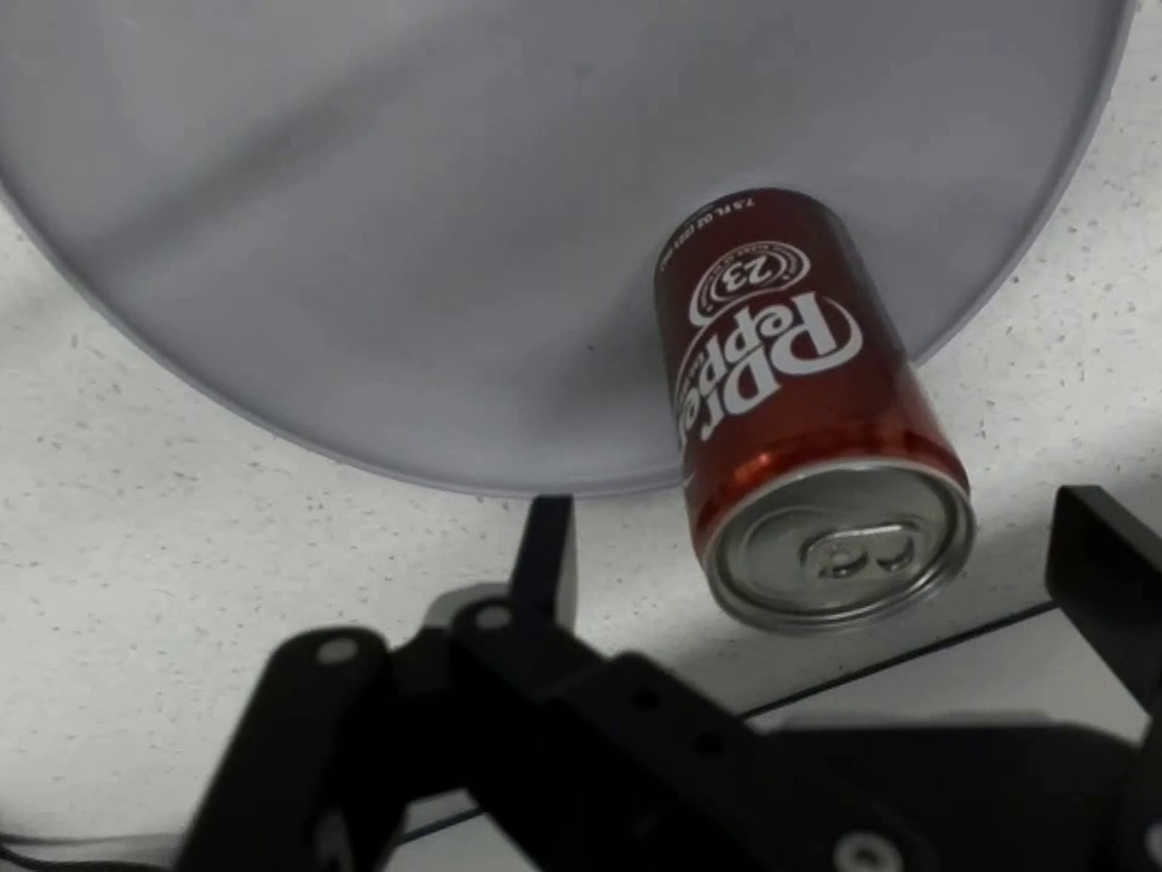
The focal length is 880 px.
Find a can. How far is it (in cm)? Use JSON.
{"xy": [824, 476], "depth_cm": 16.5}
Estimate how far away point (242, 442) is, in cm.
28.8
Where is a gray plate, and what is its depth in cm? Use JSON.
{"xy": [356, 191], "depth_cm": 22.9}
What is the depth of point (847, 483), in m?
0.166
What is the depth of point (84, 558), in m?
0.319
